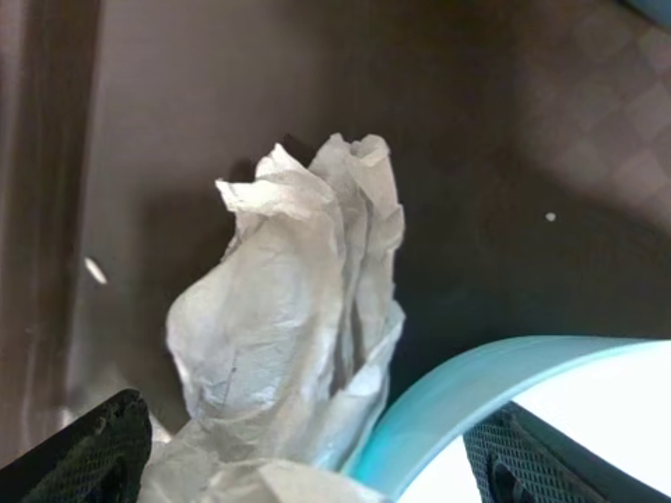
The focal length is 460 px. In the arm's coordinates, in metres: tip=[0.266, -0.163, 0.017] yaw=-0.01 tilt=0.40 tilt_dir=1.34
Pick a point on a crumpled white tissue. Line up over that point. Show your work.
Crumpled white tissue: pixel (287, 322)
Going straight down, the gripper lands at: (297, 412)
Gap right in the picture ≈ -0.001 m
Gap up in the picture ≈ 0.018 m
Picture right, in the arm's axes = (cos(yaw), sin(yaw)) = (cos(-0.01), sin(-0.01)) = (1.000, -0.010)
Picture up, in the arm's axes = (-sin(yaw), cos(yaw)) = (0.010, 1.000)
Move = gap right × picture right + gap up × picture up = -0.001 × (1.000, -0.010) + 0.018 × (0.010, 1.000) = (-0.001, 0.018) m
New position = tip + move = (0.266, -0.163) + (-0.001, 0.018) = (0.265, -0.145) m
Distance to move = √((-0.001)² + 0.018²) = 0.018 m
Lined up before the move (within 0.02 m)? 0.018 < 0.02, so yes
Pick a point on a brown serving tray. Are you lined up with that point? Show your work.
Brown serving tray: pixel (203, 112)
Going straight down, the gripper lands at: (297, 412)
Gap right in the picture ≈ -0.022 m
Gap up in the picture ≈ 0.067 m
Picture right, in the arm's axes = (cos(yaw), sin(yaw)) = (cos(-0.01), sin(-0.01)) = (1.000, -0.010)
Picture up, in the arm's axes = (-sin(yaw), cos(yaw)) = (0.010, 1.000)
Move = gap right × picture right + gap up × picture up = -0.022 × (1.000, -0.010) + 0.067 × (0.010, 1.000) = (-0.021, 0.067) m
New position = tip + move = (0.266, -0.163) + (-0.021, 0.067) = (0.245, -0.096) m
Distance to move = √((-0.021)² + 0.067²) = 0.070 m
Lined up (within 0.02 m)? 0.070 ≥ 0.02, so no
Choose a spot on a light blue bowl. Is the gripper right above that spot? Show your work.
Light blue bowl: pixel (481, 377)
Going straight down, the gripper lands at: (297, 412)
Gap right in the picture ≈ 0.040 m
Gap up in the picture ≈ 0.007 m
Picture right, in the arm's axes = (cos(yaw), sin(yaw)) = (cos(-0.01), sin(-0.01)) = (1.000, -0.010)
Picture up, in the arm's axes = (-sin(yaw), cos(yaw)) = (0.010, 1.000)
Move = gap right × picture right + gap up × picture up = 0.040 × (1.000, -0.010) + 0.007 × (0.010, 1.000) = (0.040, 0.007) m
New position = tip + move = (0.266, -0.163) + (0.040, 0.007) = (0.306, -0.156) m
Distance to move = √(0.040² + 0.007²) = 0.041 m
Lined up (within 0.02 m)? 0.041 ≥ 0.02, so no
